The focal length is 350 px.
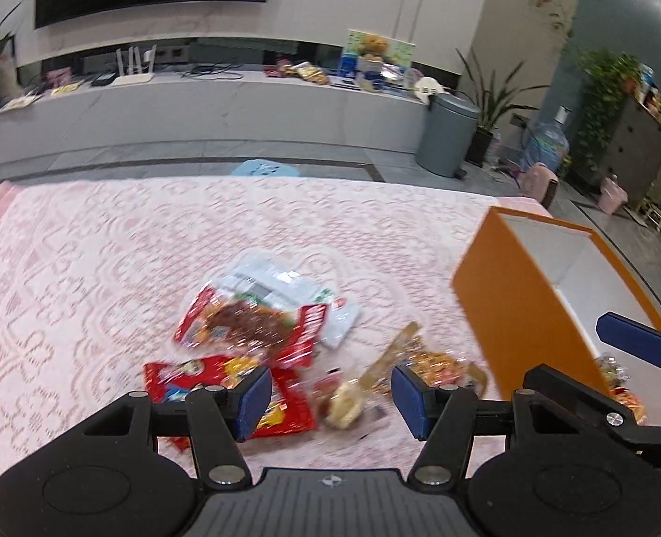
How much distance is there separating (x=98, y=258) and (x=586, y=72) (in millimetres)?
2801

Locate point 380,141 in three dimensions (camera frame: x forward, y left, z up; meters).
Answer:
(1.688, -0.251, 0.649)

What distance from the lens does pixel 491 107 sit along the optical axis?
1691 millimetres

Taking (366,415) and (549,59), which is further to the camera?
(549,59)

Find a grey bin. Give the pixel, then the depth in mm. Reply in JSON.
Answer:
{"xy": [447, 134], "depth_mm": 1511}

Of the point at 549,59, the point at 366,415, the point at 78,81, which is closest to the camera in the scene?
the point at 366,415

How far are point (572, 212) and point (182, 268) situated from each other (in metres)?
2.198

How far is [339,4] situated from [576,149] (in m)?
1.970

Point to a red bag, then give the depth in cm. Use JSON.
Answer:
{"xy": [217, 375], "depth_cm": 24.4}

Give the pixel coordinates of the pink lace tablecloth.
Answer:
[72,267]

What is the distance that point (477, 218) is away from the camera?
549 millimetres

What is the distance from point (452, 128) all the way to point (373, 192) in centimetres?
119.6

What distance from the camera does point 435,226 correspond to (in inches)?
19.80

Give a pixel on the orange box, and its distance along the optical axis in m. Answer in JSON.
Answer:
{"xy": [485, 300], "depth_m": 0.340}

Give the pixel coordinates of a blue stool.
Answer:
(264,169)

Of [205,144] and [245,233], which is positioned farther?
[205,144]

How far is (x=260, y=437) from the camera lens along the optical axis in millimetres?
237

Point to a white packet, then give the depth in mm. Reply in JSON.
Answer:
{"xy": [283, 288], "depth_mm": 340}

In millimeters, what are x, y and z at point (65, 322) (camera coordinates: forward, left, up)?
(270, 262, -48)

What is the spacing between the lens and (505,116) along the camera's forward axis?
194.4 centimetres

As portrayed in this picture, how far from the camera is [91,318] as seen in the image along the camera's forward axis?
0.281 metres

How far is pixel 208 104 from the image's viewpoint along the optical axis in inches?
54.17

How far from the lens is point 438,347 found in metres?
0.331
